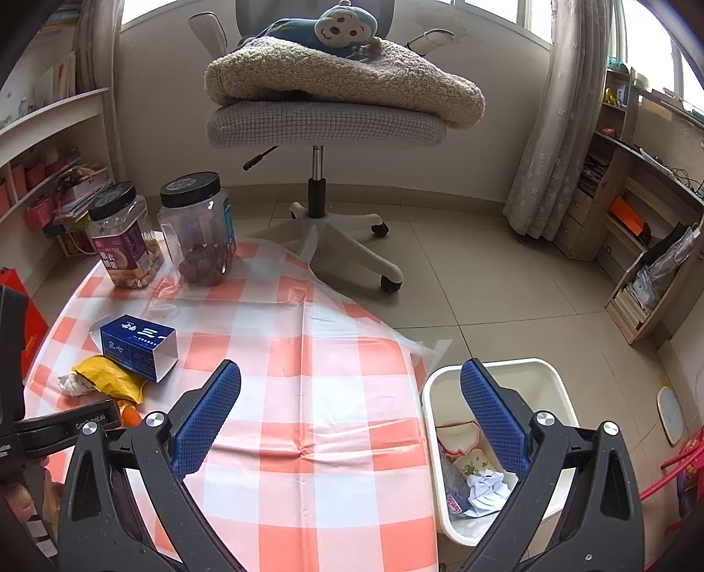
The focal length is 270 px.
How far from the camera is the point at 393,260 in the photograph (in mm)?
927

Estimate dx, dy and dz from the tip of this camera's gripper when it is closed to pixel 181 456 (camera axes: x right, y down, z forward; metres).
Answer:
(-0.051, 0.013, -0.073)

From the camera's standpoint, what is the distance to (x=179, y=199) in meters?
0.292

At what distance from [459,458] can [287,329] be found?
0.385 m

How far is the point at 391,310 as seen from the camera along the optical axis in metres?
0.753

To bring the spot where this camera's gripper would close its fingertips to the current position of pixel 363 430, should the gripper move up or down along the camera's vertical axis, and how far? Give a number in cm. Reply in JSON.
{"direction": "down", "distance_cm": 10.9}

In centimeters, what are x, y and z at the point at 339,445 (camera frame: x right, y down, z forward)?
(-1.3, 15.6, 23.6)

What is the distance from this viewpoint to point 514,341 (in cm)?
69.9

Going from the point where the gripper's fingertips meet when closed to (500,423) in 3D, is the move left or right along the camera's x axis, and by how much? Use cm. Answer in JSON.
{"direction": "right", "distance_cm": 4.8}

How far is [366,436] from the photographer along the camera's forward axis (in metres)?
0.246

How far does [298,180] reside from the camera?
1179 mm

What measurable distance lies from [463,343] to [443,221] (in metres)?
0.717

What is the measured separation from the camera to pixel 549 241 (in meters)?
1.216

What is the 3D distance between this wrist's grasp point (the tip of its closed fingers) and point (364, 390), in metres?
0.175

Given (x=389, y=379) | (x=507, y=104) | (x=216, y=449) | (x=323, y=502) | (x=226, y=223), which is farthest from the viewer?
(x=507, y=104)

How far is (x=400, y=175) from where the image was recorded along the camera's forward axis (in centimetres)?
120.4

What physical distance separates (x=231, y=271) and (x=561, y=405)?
0.552 metres

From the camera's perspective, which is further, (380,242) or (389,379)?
(380,242)

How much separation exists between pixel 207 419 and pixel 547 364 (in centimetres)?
41.8

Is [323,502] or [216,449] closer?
[323,502]

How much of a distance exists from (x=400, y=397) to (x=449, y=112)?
0.519 m

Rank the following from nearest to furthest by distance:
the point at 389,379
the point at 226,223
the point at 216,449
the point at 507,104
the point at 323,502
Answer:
the point at 323,502 < the point at 216,449 < the point at 389,379 < the point at 226,223 < the point at 507,104

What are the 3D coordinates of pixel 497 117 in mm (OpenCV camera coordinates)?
(708, -831, 990)

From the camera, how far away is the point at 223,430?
0.231 metres

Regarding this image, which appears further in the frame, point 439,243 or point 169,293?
point 439,243

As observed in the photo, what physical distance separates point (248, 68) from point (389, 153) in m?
0.926

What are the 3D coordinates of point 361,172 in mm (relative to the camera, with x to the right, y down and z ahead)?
(43, -536, 1183)
